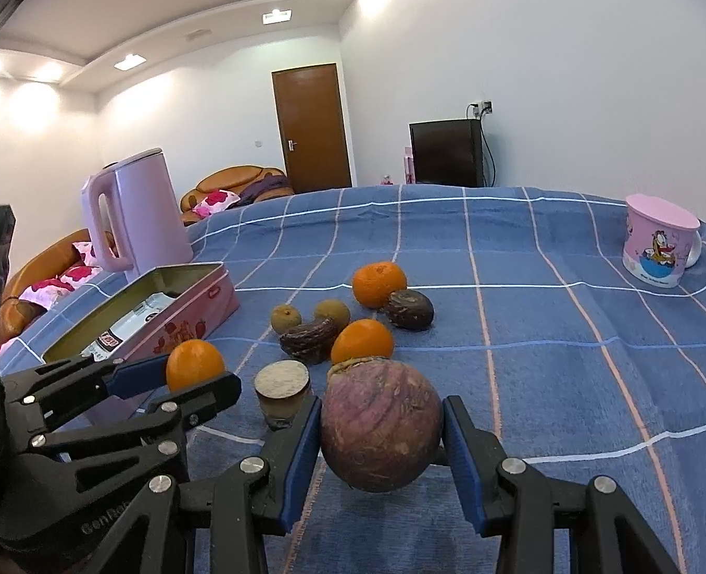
For this photo, is the round purple-brown fruit @ <379, 424> or the point at <148, 390> closer to the camera?
(A) the point at <148, 390>
(B) the round purple-brown fruit @ <379, 424>
B
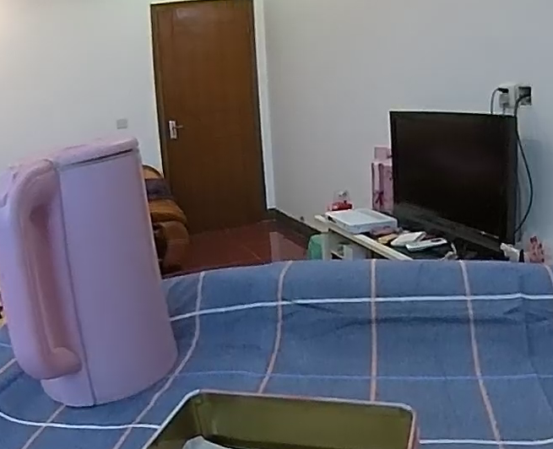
For this photo, is the pink kettle @ <80, 278> or the point at <338, 28> closer to the camera?
(A) the pink kettle @ <80, 278>
(B) the point at <338, 28>
A
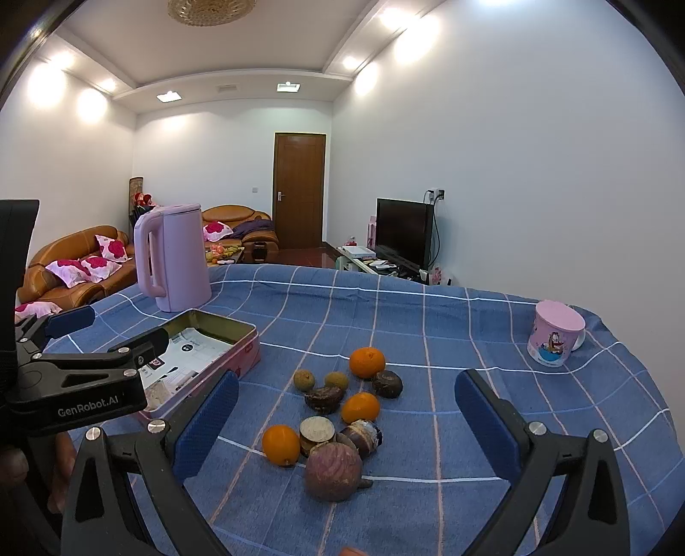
For this photo, is the cut fruit @ <317, 430> or the point at <133, 186> closer to the camera?
(A) the cut fruit @ <317, 430>
(B) the point at <133, 186>
A
